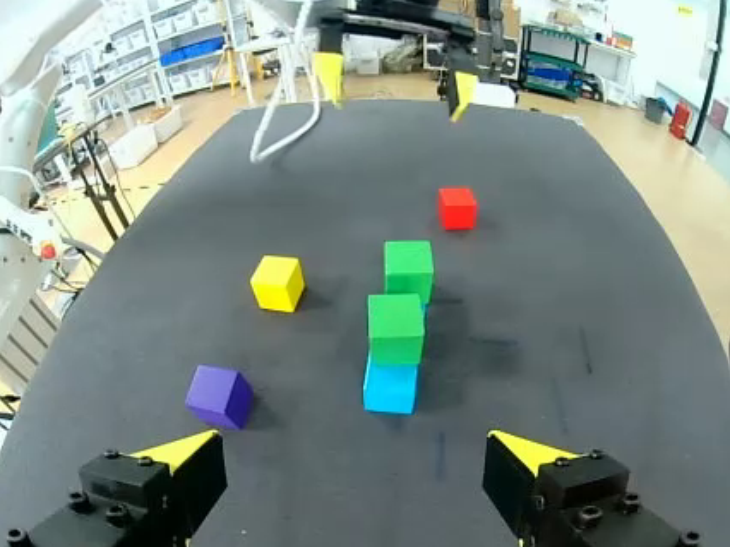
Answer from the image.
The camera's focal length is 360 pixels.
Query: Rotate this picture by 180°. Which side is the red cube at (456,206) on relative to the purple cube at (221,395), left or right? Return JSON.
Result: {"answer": "left"}
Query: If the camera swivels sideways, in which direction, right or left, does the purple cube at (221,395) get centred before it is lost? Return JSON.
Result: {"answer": "left"}
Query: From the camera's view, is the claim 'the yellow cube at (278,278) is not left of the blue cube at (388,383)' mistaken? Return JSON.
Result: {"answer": "yes"}
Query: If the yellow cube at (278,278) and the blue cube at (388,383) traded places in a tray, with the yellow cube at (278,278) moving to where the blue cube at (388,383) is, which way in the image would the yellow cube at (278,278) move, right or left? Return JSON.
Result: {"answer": "right"}
